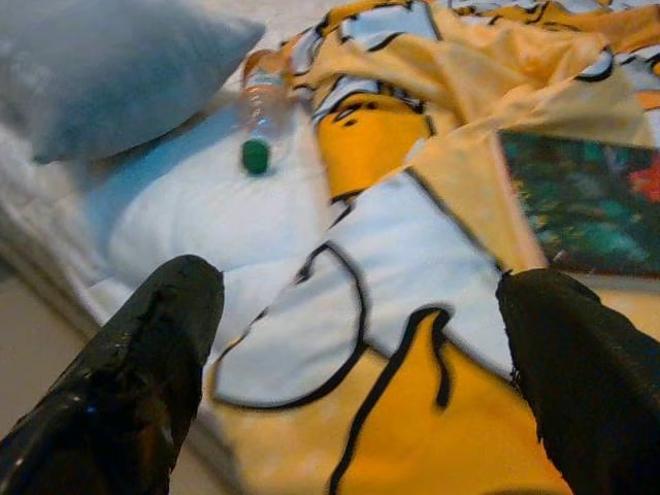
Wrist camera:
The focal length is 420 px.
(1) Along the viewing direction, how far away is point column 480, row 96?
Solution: 0.368 metres
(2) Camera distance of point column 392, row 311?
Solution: 0.216 metres
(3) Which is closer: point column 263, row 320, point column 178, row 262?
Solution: Point column 178, row 262
